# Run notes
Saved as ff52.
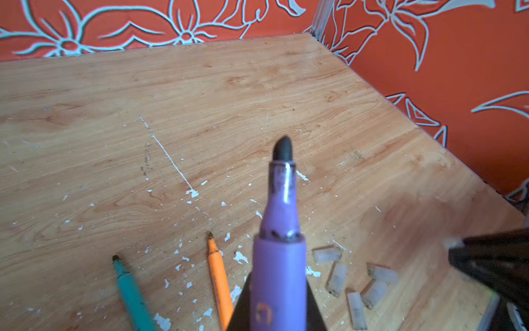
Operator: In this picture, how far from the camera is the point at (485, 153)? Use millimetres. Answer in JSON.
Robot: {"result_mm": 491}
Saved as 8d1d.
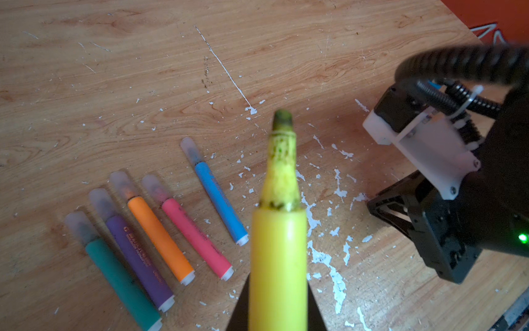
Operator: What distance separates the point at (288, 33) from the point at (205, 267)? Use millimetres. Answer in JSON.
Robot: {"result_mm": 361}
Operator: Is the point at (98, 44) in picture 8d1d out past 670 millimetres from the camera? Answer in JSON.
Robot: {"result": false}
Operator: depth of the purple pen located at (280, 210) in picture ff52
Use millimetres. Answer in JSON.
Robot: {"result_mm": 55}
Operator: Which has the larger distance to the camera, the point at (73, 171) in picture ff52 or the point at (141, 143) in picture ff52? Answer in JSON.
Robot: {"result": "point at (141, 143) in picture ff52"}
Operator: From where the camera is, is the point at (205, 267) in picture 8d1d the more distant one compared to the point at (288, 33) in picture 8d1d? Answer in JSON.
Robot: {"result": false}
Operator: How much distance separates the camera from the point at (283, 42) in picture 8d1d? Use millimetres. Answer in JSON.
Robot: {"result_mm": 355}
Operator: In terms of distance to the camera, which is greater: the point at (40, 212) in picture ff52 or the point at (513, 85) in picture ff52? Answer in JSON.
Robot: {"result": "point at (513, 85) in picture ff52"}
